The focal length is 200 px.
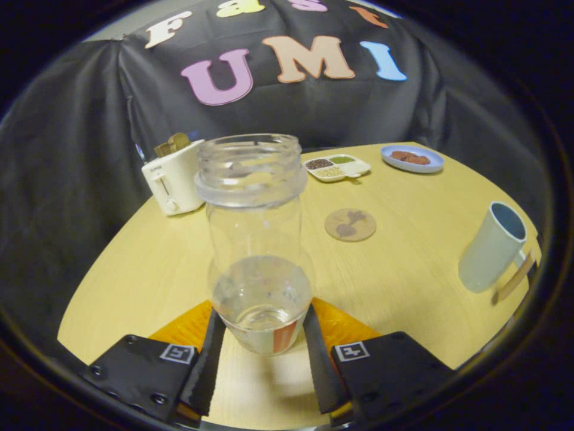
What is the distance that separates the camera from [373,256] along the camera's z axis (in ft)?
0.788

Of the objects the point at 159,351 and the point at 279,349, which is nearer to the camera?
the point at 159,351

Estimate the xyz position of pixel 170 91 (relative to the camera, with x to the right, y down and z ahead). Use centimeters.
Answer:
(-44.3, -57.8, 52.1)

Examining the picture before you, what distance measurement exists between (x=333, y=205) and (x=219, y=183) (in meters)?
0.315

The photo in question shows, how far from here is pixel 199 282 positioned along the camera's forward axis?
23.4cm

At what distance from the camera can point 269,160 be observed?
66 millimetres

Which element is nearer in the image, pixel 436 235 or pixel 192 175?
pixel 436 235

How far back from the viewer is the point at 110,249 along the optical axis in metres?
0.327

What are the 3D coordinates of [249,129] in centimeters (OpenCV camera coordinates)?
(-14.0, -38.9, 68.9)

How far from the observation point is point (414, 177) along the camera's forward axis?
432 mm

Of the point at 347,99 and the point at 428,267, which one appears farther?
the point at 347,99

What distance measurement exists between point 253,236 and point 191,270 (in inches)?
9.26

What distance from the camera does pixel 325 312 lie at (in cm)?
11.2

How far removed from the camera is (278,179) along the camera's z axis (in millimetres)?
68

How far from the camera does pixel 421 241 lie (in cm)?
24.6

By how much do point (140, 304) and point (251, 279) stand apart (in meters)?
0.249

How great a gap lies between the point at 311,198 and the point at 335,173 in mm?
109

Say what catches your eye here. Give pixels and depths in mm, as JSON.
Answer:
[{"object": "round light-wood table", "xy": [406, 264], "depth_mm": 217}]
